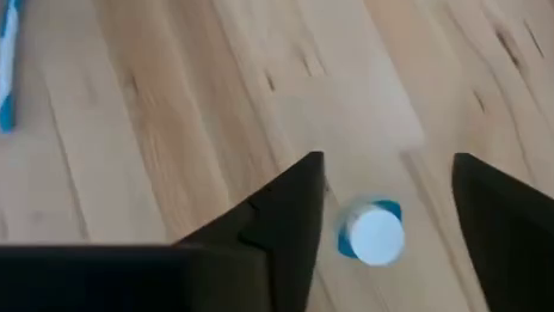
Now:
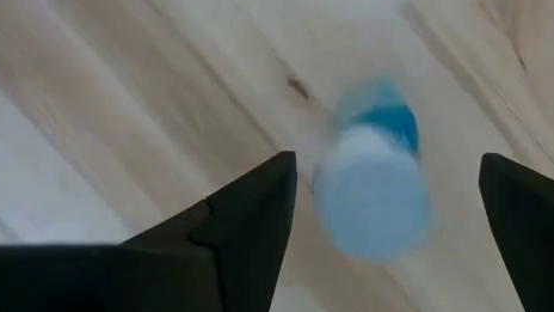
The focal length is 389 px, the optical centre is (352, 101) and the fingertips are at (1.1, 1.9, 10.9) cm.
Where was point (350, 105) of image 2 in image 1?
[356, 205]
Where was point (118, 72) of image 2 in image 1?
[215, 142]
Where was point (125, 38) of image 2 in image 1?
[228, 123]
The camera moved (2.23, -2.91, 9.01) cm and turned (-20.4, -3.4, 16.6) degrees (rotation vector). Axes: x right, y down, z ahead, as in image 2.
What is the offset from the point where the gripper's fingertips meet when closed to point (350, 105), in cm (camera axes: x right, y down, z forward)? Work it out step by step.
In image 1: (356, 205)
Lens distortion: small
Corrected for the turn = (356, 205) rotated by (20.4, 3.4, -16.6) degrees = (388, 57)
Disparity in y = 57 − 105 = -48 px
Pixels from centre = 57 − 101 = -44 px
Depth = (focal length × move down − pixels from centre × move ahead) / disparity = (389 × (-2.91) − (-44) × 9.01) / (-48) = (-1131.99 − (-396.44)) / (-48) = -735.55 / (-48) = 15.3 cm
Right of the camera = (x − centre x) × depth / focal length = (350 − 352) × 15.3 / 389 = -0.1 cm
Down from the camera = (y − centre y) × depth / focal length = (105 − 101) × 15.3 / 389 = 0.2 cm
Offset = (right, down, depth) − fingertips = (-0.1, 0.2, 15.3) − (1.1, 1.9, 10.9) = (-1.2, -1.7, 4.4) cm
Between the fingers? no
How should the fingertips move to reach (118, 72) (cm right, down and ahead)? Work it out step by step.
In image 1: (215, 142)
Lens distortion: small
Corrected for the turn = (215, 142) rotated by (20.4, 3.4, -16.6) degrees = (236, 38)
Disparity in x = 236 − 118 = 118 px
Pixels from centre = 236 − 352 = -116 px
Depth = (focal length × move right − pixels from centre × move ahead) / disparity = (389 × 2.23 − (-116) × 9.01) / 118 = (867.47 − (-1045.16)) / 118 = 1912.63 / 118 = 16.2 cm
Right of the camera = (x − centre x) × depth / focal length = (118 − 352) × 16.2 / 389 = -9.7 cm
Down from the camera = (y − centre y) × depth / focal length = (72 − 101) × 16.2 / 389 = -1.2 cm
Offset = (right, down, depth) − fingertips = (-9.7, -1.2, 16.2) − (1.1, 1.9, 10.9) = (-10.8, -3.1, 5.3) cm
Between the fingers? no
